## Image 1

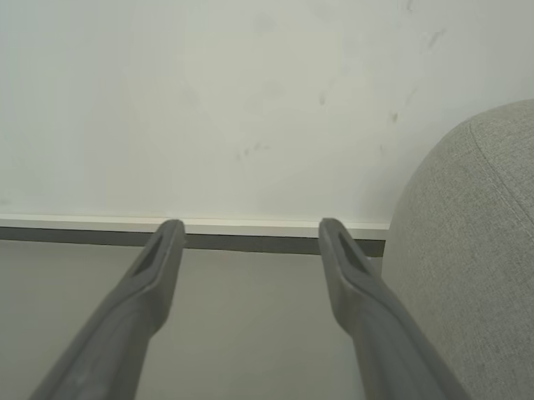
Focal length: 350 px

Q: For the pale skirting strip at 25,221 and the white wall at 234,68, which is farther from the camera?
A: pale skirting strip
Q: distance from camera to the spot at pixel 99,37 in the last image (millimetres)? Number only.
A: 427
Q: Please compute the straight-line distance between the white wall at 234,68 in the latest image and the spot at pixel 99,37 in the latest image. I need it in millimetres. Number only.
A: 176
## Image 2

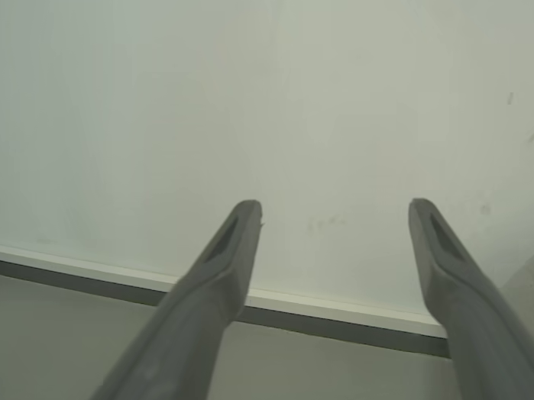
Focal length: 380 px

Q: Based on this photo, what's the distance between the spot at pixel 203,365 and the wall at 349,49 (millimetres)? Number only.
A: 365
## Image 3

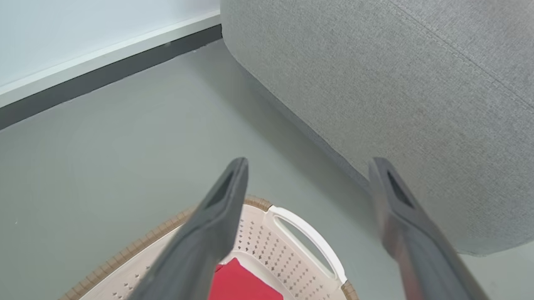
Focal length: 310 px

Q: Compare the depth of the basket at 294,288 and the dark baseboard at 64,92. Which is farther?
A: dark baseboard
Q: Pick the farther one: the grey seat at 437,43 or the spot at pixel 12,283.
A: spot at pixel 12,283
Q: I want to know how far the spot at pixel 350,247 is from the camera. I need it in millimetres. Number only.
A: 485
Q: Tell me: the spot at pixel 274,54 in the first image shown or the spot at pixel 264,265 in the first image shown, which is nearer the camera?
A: spot at pixel 274,54 in the first image shown
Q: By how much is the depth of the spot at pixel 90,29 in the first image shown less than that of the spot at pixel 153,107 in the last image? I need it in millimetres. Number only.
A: 165
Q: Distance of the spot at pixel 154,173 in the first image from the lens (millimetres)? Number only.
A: 539
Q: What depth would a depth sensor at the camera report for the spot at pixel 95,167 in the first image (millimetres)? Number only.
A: 547
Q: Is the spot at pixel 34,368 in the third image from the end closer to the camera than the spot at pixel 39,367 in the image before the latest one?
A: yes
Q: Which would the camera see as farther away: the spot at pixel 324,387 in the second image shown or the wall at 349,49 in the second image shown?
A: spot at pixel 324,387 in the second image shown
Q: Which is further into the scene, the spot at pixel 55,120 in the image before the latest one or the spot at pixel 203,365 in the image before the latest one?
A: spot at pixel 55,120 in the image before the latest one
